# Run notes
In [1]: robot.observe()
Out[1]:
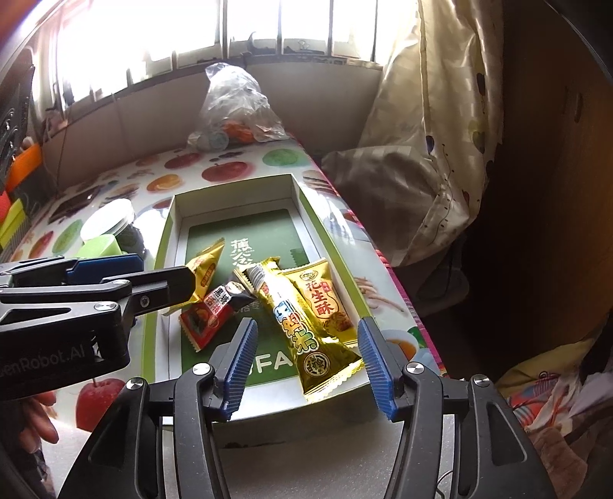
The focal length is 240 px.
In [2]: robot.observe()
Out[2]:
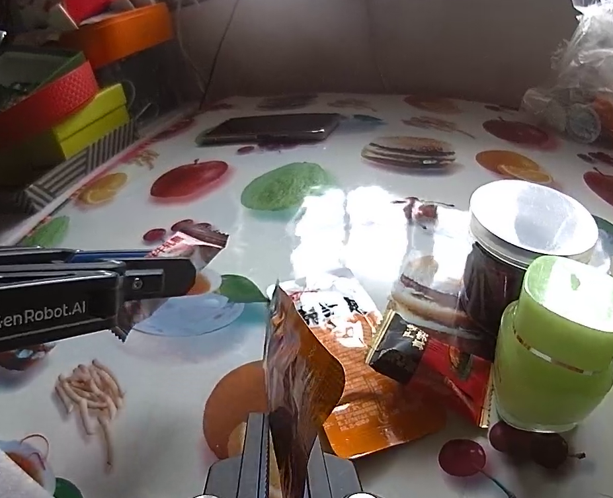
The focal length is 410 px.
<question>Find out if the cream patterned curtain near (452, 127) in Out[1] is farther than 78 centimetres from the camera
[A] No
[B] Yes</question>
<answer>[A]</answer>
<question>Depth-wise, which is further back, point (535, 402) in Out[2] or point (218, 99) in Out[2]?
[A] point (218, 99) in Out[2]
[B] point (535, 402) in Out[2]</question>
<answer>[A]</answer>
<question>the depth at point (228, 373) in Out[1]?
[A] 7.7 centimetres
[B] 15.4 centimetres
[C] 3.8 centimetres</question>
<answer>[A]</answer>
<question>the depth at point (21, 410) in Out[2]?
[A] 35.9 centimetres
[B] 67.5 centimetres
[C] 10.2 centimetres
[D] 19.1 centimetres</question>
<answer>[D]</answer>
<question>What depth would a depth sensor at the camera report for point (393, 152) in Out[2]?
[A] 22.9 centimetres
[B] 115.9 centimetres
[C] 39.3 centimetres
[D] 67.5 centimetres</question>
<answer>[C]</answer>
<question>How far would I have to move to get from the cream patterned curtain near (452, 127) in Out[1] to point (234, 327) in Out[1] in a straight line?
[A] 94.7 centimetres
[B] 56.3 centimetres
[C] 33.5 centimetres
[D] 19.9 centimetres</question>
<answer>[B]</answer>
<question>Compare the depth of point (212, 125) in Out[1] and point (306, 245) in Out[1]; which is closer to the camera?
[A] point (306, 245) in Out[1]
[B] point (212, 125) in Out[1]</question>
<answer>[A]</answer>
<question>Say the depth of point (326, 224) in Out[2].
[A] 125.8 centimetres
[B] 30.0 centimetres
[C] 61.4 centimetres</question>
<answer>[B]</answer>
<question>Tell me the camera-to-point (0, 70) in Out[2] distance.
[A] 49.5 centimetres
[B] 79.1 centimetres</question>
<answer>[A]</answer>
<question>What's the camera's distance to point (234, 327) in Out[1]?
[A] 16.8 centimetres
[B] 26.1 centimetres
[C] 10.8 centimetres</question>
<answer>[A]</answer>
